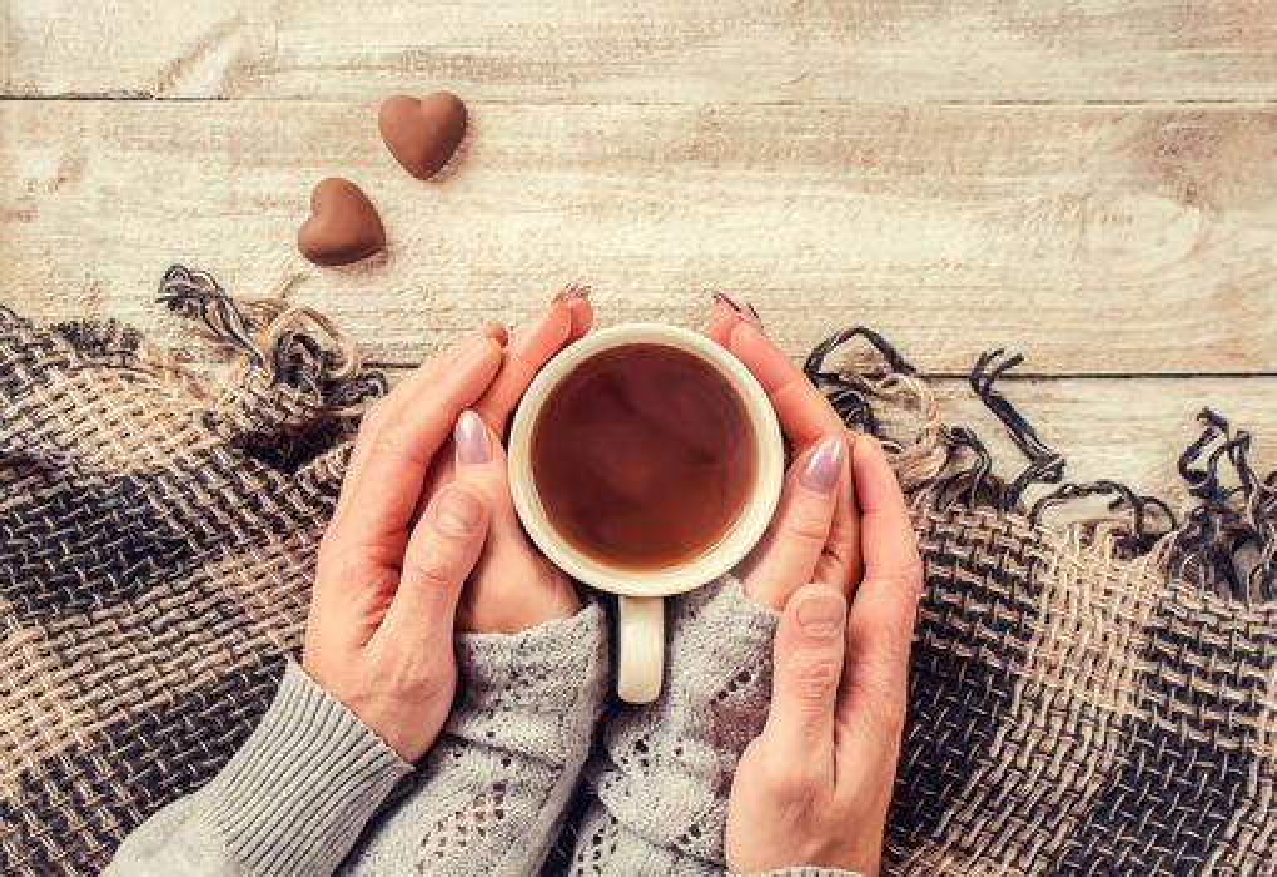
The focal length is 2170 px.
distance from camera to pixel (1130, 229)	776 mm
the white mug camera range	705 mm
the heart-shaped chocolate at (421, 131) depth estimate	756 mm
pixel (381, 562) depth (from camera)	722 mm
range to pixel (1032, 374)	775 mm
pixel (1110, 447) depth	775 mm
